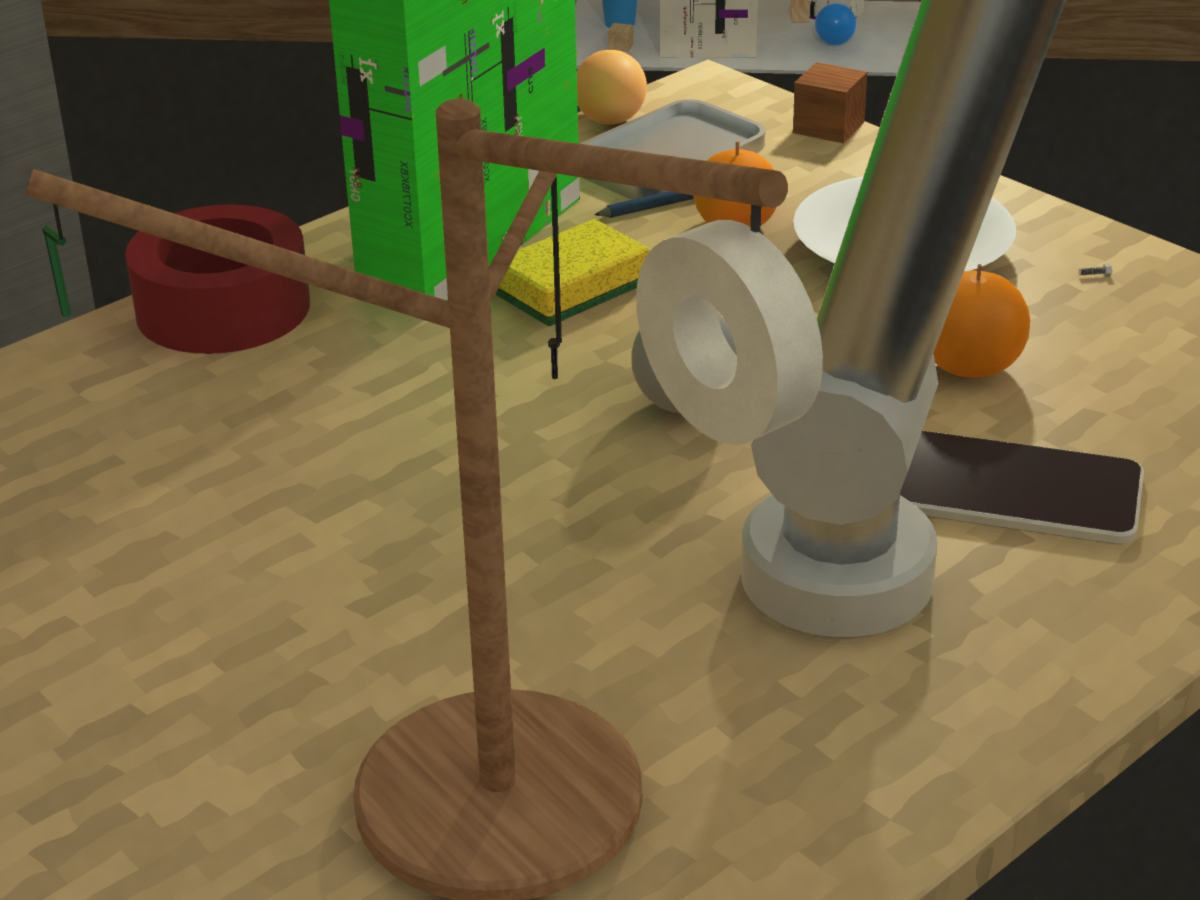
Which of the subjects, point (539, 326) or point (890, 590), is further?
point (539, 326)

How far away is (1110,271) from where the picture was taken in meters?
1.38

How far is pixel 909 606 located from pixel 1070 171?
8.568 feet

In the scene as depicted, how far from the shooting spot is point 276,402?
1.27 metres

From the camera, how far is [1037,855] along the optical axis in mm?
2201

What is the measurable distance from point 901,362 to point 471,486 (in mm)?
247

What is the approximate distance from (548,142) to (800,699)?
40.3 centimetres

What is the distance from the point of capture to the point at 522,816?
3.120ft

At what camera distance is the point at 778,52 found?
3314 millimetres

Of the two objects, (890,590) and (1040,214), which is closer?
(890,590)

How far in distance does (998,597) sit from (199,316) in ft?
1.76

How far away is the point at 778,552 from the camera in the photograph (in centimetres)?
108.1

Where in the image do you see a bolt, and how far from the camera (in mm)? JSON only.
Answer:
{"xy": [1097, 270], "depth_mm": 1386}

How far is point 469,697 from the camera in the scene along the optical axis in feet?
3.35

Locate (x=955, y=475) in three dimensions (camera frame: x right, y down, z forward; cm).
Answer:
(20.4, 1.5, 118.3)

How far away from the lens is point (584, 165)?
71.0 centimetres

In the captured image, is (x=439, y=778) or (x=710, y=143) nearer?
(x=439, y=778)

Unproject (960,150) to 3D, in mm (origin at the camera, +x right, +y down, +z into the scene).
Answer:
(162, -135, 926)
